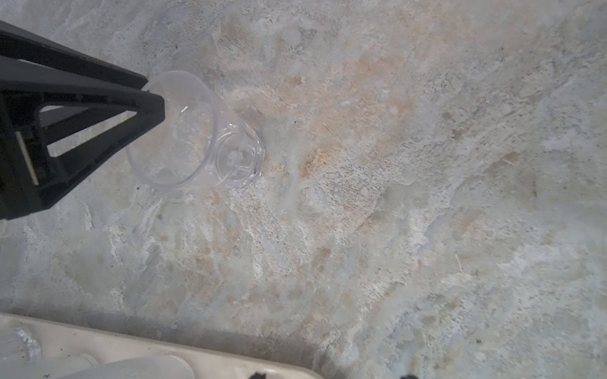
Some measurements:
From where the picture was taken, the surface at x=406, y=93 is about 216 millimetres away.
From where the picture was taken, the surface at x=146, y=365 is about 220 millimetres away.
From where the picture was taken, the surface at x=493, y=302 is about 179 millimetres away.
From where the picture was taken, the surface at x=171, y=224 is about 275 millimetres away.
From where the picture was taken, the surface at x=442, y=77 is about 209 millimetres away.
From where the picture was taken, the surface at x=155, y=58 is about 303 millimetres away.
